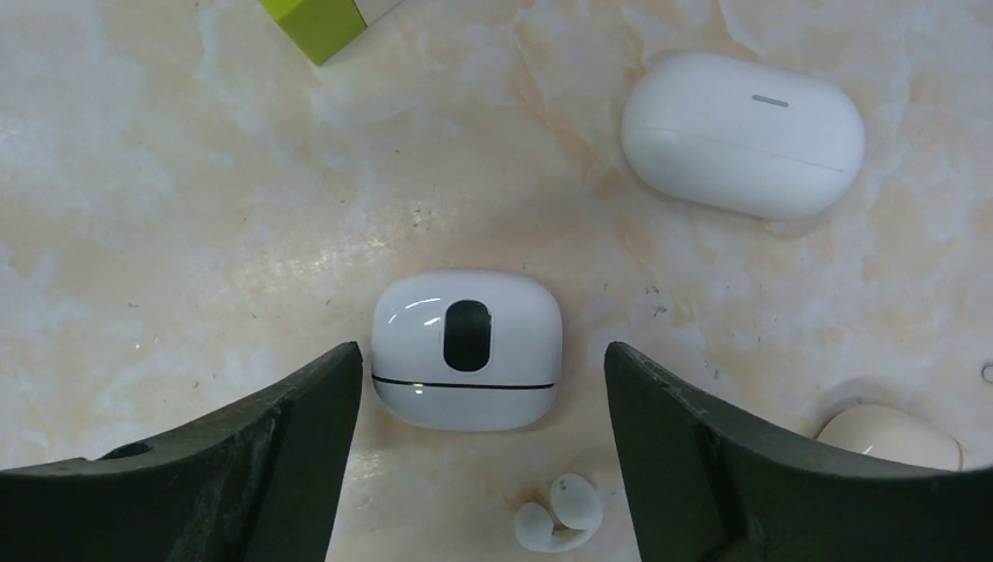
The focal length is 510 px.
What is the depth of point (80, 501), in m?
0.047
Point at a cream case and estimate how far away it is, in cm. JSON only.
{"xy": [891, 439], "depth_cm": 14.5}
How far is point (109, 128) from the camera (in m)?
0.148
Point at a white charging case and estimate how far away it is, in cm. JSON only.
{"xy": [466, 348], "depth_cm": 13.4}
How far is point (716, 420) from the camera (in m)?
0.089
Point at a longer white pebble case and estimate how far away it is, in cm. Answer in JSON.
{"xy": [744, 132], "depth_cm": 13.2}
